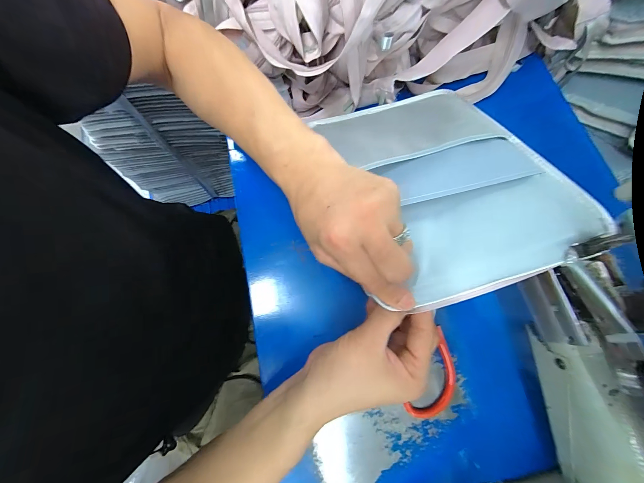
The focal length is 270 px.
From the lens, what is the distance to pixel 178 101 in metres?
0.50

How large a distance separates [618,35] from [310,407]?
74.1 centimetres

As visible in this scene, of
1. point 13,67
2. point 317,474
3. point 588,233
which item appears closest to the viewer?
point 13,67

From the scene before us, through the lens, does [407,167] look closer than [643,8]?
Yes

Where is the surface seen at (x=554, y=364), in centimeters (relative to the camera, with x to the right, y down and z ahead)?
(21.3, 11.3, 24.9)

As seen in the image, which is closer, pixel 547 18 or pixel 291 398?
pixel 291 398

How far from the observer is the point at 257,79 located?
0.26 m

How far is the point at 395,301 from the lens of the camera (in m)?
0.22

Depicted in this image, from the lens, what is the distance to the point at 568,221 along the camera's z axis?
0.790 ft

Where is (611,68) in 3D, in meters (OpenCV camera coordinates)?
(0.540, -0.323, 0.507)

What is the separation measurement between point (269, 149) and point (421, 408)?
1.112 feet

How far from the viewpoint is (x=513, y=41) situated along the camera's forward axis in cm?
39.5

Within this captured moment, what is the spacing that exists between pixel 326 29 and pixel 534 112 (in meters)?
0.41

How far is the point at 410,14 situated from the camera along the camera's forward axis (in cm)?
33.1

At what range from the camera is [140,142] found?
1.904 ft

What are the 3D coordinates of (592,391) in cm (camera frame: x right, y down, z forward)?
(22.5, 12.5, 22.7)

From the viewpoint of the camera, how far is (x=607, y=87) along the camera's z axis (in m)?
0.53

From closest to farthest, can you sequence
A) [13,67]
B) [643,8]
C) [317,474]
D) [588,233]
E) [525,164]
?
1. [13,67]
2. [588,233]
3. [525,164]
4. [317,474]
5. [643,8]

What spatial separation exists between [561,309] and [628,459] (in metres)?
0.12

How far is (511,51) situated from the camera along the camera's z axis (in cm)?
40.7

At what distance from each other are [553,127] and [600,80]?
0.587 ft

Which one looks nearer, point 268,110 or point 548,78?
point 268,110

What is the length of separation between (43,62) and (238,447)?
0.33m
